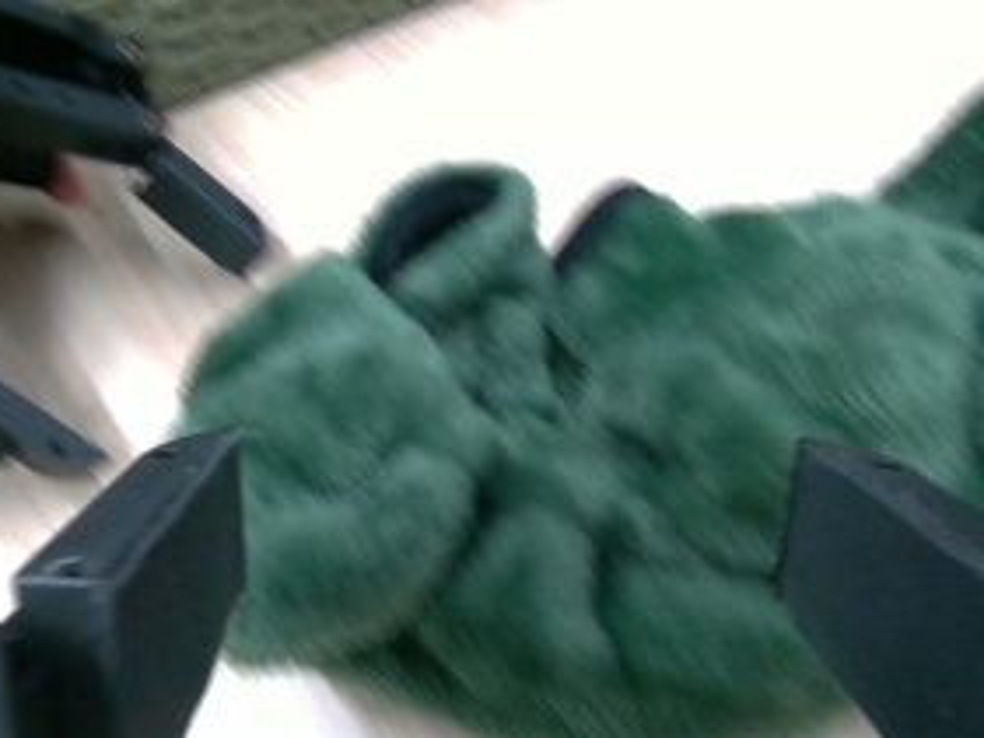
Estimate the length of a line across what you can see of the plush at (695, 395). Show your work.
Real size ~ 12.2 cm
Opposite edges: (658, 195), (759, 728)
Apparent size = sqrt((759 - 658)**2 + (728 - 195)**2) = 542 px
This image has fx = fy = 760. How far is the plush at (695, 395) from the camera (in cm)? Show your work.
Depth = focal length * real size / apparent size = 760 * 12.2 / 542 = 17.1 cm
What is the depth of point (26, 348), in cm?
23.7
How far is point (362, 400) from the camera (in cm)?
14.8
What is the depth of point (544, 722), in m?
0.153
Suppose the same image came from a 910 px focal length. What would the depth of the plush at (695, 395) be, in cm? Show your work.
Depth = focal length * real size / apparent size = 910 * 12.2 / 542 = 20.5 cm
